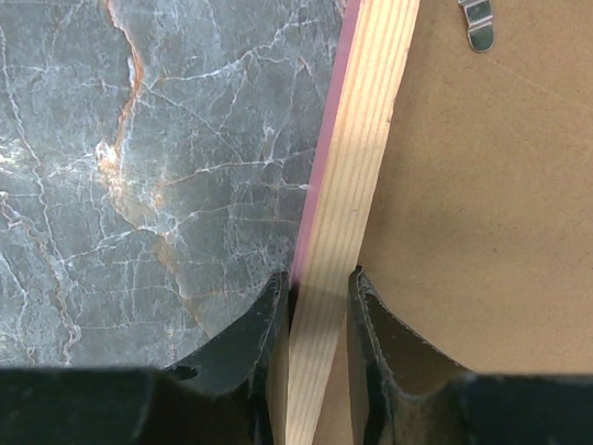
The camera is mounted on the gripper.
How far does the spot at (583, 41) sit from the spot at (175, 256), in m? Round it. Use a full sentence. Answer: The straight-line distance between the spot at (175, 256) and the spot at (583, 41) is 0.14 m.
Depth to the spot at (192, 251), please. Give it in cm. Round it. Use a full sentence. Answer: Looking through the camera, the spot at (192, 251) is about 15 cm away.
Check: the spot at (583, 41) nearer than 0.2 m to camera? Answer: yep
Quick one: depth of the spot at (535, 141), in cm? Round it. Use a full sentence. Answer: In camera coordinates, the spot at (535, 141) has a depth of 14 cm.
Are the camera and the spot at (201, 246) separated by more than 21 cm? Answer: nope
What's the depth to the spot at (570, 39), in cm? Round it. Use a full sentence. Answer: The camera sees the spot at (570, 39) at a depth of 14 cm.
